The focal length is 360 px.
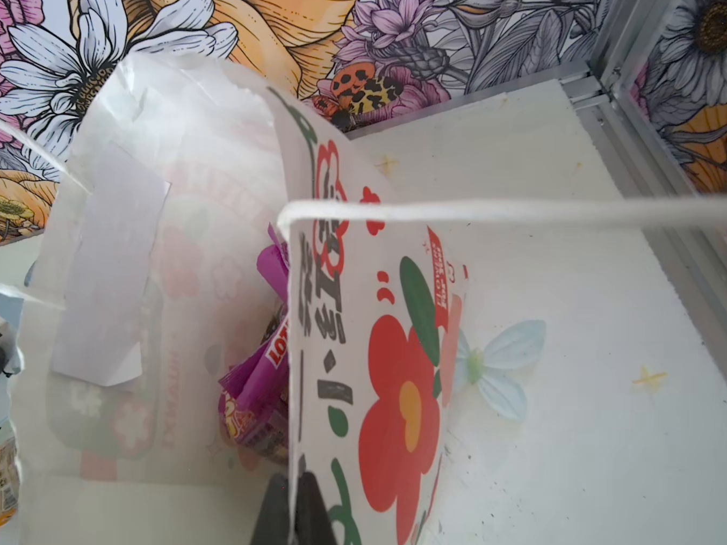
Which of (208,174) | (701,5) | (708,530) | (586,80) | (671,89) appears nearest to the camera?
(208,174)

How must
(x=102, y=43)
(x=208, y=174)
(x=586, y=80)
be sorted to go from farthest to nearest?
(x=586, y=80), (x=102, y=43), (x=208, y=174)

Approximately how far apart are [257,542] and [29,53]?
49.2cm

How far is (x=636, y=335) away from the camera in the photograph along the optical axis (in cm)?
34.7

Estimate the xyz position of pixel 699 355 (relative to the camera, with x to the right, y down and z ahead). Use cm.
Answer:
(25.3, 6.1, 33.7)

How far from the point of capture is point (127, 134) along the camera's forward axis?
16.5 cm

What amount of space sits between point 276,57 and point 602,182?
35.4 cm

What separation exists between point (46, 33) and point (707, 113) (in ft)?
2.118

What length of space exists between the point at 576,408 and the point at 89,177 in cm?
37.8

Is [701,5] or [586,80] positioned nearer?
[701,5]

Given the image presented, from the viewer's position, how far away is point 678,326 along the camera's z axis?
34.8cm

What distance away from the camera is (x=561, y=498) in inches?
11.89

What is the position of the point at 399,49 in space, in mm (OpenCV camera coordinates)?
(34, -234, 432)

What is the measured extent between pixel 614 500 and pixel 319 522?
316 mm

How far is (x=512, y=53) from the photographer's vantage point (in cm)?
47.8

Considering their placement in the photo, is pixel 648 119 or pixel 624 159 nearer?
pixel 624 159

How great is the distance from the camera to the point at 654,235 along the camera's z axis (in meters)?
0.386

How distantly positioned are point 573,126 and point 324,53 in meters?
0.277

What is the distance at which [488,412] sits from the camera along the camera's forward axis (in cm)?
33.1

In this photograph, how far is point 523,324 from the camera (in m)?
0.359

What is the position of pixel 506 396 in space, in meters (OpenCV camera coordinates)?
(0.116, 0.100, 0.335)

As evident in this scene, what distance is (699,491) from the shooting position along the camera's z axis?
0.983 ft

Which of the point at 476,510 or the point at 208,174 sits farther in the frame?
the point at 476,510
